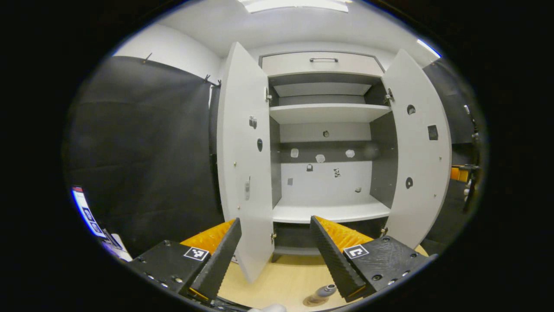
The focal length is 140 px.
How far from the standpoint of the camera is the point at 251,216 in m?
0.293

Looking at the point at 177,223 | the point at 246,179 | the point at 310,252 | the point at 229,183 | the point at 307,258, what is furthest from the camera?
the point at 177,223

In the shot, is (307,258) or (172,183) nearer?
(307,258)

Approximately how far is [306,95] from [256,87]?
408 mm

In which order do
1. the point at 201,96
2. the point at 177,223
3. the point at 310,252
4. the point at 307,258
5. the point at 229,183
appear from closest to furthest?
the point at 229,183
the point at 310,252
the point at 307,258
the point at 177,223
the point at 201,96

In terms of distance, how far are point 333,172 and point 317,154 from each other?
0.415 ft

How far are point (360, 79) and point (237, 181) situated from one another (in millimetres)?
593

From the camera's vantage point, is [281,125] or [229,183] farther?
[281,125]

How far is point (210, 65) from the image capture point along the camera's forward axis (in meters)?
1.234

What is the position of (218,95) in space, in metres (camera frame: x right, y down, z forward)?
(-0.494, -0.604, 0.999)

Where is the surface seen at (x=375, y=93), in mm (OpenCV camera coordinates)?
(436, -322, 436)

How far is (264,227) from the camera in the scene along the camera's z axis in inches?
14.50

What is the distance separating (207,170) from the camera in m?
0.942

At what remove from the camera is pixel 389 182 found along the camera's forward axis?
15.61 inches

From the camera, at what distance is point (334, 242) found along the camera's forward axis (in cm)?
8.4

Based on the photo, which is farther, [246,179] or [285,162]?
[285,162]

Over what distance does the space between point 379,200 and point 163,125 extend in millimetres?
1233

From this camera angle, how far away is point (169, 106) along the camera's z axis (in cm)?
61.3

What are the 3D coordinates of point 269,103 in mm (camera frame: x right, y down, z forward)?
(-26, -220, 462)

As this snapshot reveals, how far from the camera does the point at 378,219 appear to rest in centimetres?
40.9

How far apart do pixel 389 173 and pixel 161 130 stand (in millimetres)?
1160

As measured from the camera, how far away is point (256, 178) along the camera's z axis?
334mm

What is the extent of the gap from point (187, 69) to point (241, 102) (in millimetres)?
1402
